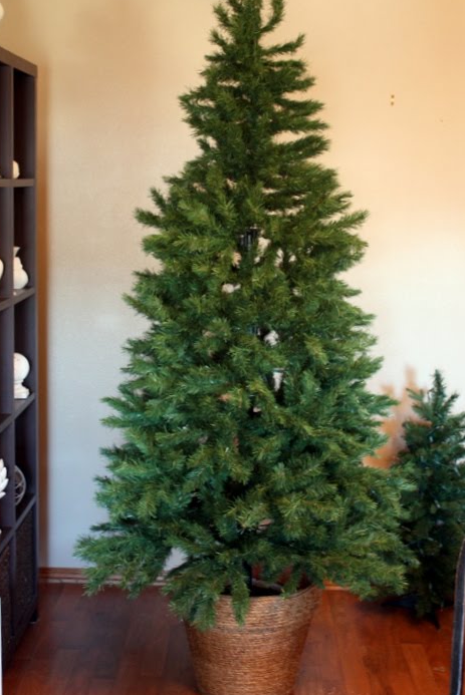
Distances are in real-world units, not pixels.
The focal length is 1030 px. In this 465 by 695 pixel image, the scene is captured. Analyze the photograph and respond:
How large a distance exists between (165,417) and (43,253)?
1.19m

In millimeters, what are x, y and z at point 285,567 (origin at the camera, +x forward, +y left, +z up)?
(2696, -138, -572)

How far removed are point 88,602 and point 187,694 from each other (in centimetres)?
72

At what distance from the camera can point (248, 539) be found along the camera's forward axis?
8.93 feet

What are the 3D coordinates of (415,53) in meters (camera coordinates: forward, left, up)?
(3.47, -0.62, 0.99)

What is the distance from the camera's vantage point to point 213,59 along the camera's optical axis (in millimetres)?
2688

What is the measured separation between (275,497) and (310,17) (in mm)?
1718

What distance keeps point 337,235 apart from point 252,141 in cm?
33

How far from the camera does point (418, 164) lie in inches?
139

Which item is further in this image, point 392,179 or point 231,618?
point 392,179

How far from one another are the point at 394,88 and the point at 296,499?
5.26 feet

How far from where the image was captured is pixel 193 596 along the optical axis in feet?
8.63

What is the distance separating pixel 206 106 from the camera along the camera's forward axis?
2.67 metres

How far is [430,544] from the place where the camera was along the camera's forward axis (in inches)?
133

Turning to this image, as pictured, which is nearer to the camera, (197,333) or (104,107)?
(197,333)

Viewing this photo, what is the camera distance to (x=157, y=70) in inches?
138

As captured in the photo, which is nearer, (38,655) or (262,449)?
(262,449)

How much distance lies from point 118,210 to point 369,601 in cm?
161

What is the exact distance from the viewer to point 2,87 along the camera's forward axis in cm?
282

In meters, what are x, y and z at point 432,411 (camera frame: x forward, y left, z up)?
(3.46, -0.67, -0.21)

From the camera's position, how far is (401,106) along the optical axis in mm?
3503
